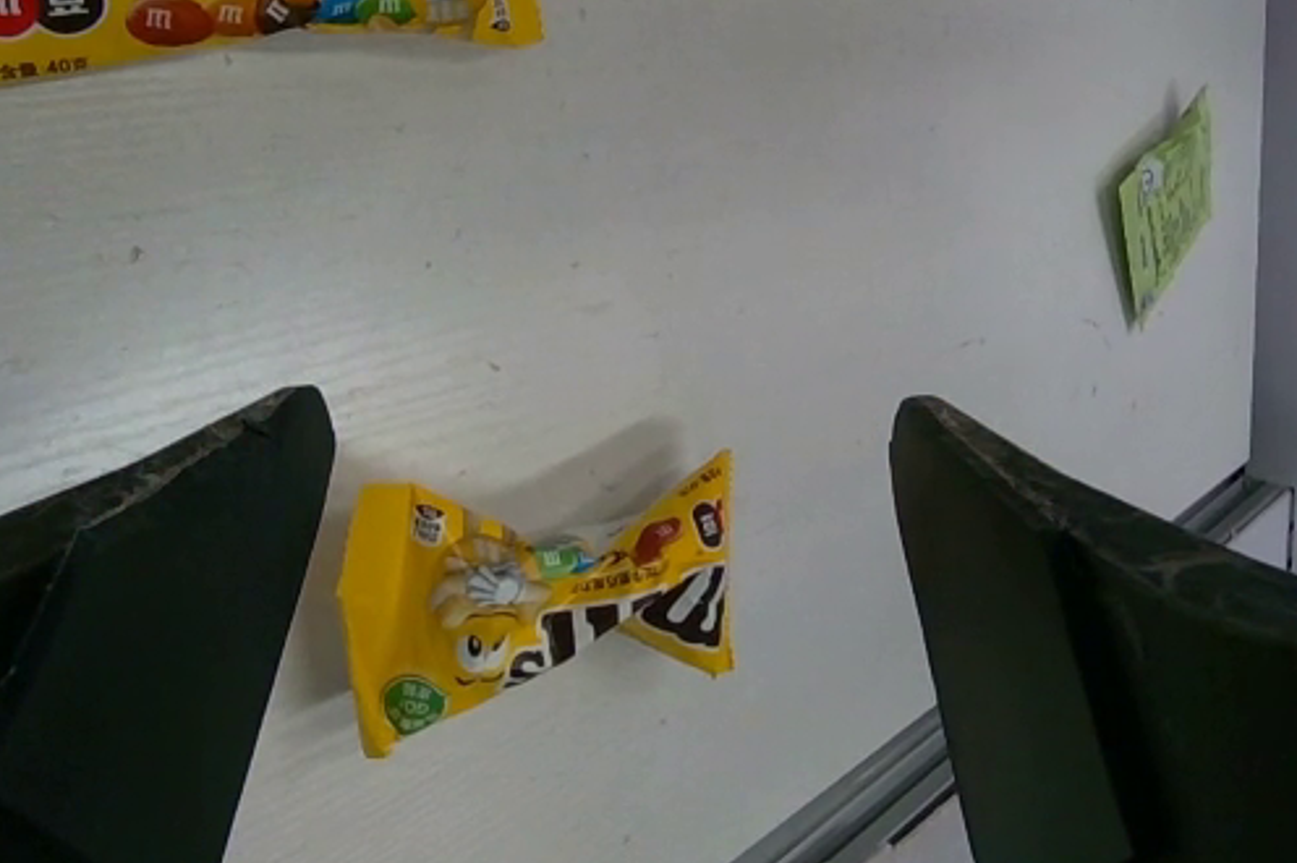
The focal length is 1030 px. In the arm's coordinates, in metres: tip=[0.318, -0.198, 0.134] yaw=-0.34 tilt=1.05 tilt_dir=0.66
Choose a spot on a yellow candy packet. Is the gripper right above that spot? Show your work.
Yellow candy packet: at (461, 610)
Going straight down, the gripper lands at: (270, 349)
Gap right in the picture ≈ 0.031 m
Gap up in the picture ≈ -0.060 m
Picture right, in the arm's axes = (cos(yaw), sin(yaw)) = (cos(-0.34), sin(-0.34)) = (0.943, -0.333)
Picture up, in the arm's axes = (-sin(yaw), cos(yaw)) = (0.333, 0.943)
Move = gap right * picture right + gap up * picture up = 0.031 * (0.943, -0.333) + (-0.060) * (0.333, 0.943) = (0.009, -0.067) m
New position = tip + move = (0.318, -0.198) + (0.009, -0.067) = (0.327, -0.265) m
Length of the move = sqrt(0.009^2 + (-0.067)^2) = 0.068 m
Lined up (within 0.02 m)? 0.068 >= 0.02, so no
